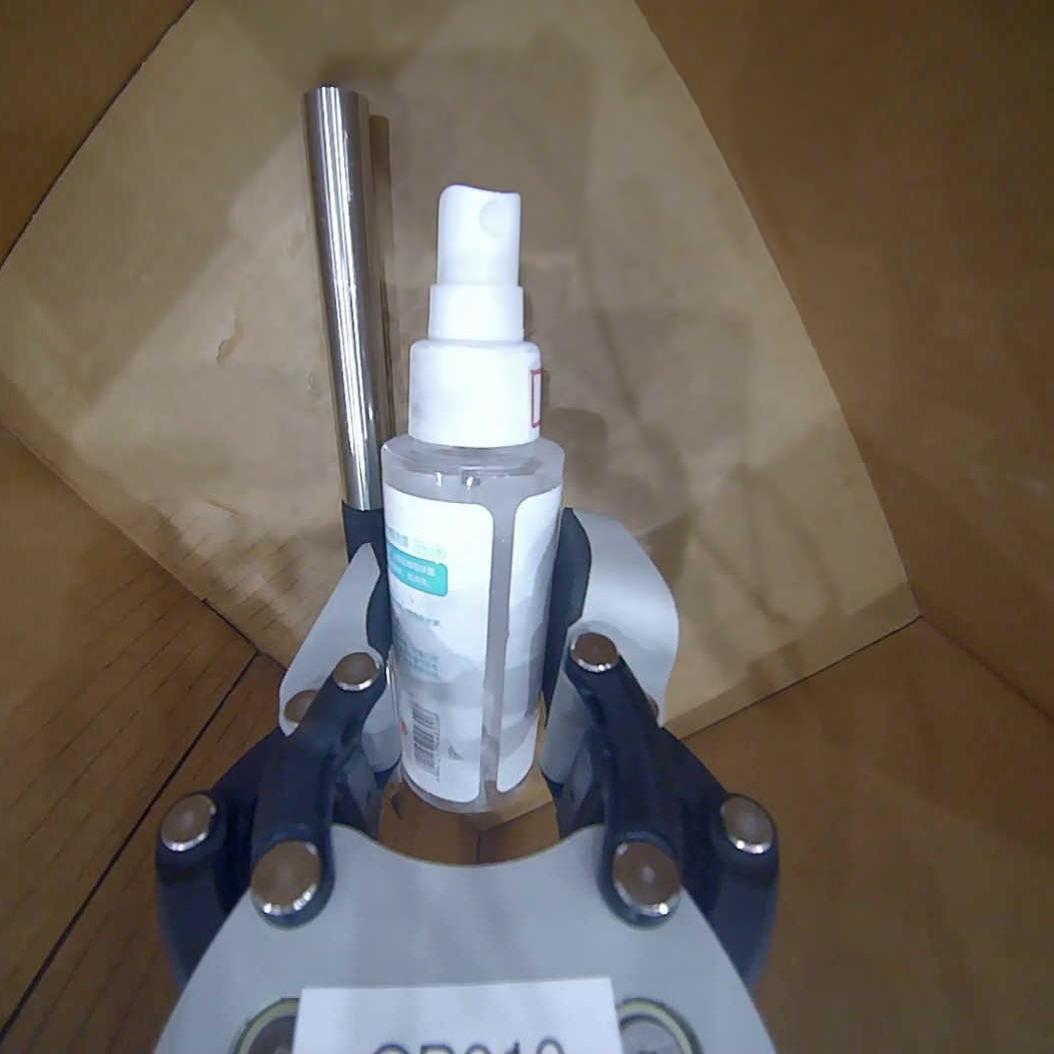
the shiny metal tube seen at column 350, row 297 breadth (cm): 1.8
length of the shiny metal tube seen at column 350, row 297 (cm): 11.1
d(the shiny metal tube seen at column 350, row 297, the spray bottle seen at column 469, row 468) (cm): 7.4
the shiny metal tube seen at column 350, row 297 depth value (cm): 12.9
